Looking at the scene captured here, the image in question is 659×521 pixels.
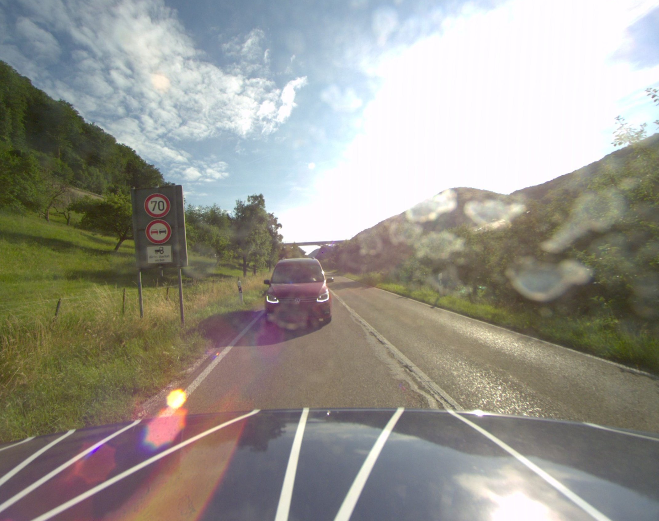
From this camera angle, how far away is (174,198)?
21.2 feet

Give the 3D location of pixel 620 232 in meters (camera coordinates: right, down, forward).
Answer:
(7.48, -0.72, 7.95)

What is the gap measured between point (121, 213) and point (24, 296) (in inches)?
675

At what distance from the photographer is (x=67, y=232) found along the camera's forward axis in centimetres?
3041

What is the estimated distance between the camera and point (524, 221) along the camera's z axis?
12.7 metres

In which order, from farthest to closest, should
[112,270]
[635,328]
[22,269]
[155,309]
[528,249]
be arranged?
[112,270] > [22,269] > [528,249] > [155,309] > [635,328]

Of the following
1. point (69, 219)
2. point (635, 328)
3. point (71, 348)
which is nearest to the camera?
point (71, 348)

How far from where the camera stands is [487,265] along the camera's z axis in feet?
51.8

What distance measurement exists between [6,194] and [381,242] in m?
31.3

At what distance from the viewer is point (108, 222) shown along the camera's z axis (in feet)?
79.4

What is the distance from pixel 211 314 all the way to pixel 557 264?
394 inches

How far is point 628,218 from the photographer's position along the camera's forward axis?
306 inches

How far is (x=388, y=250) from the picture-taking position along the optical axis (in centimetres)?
2625

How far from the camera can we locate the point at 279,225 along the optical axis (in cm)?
4623

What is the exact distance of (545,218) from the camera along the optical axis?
1122 cm

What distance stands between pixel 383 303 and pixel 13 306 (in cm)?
1409

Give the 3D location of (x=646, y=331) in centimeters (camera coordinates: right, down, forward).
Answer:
(574, 132, 559)

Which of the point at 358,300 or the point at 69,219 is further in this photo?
the point at 69,219

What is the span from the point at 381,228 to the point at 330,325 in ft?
75.2

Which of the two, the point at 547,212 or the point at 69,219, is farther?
the point at 69,219

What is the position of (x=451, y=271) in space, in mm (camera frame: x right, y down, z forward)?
(6731, 650, 16307)

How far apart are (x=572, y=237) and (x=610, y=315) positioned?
14.3 feet

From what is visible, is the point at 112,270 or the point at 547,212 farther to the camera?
the point at 112,270
